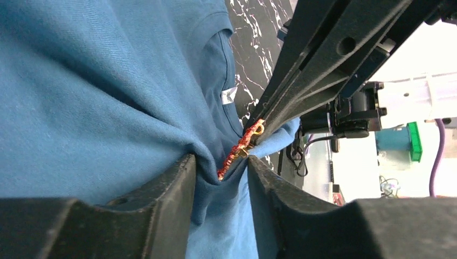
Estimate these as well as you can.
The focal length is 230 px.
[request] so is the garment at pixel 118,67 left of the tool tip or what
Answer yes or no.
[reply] yes
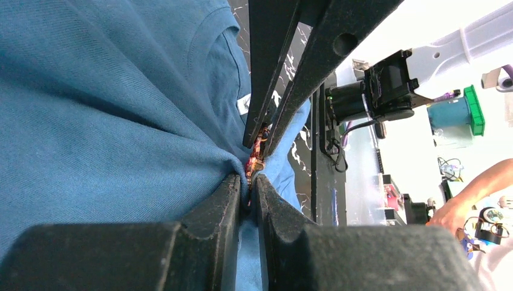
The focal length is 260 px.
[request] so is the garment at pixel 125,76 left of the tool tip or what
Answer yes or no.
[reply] yes
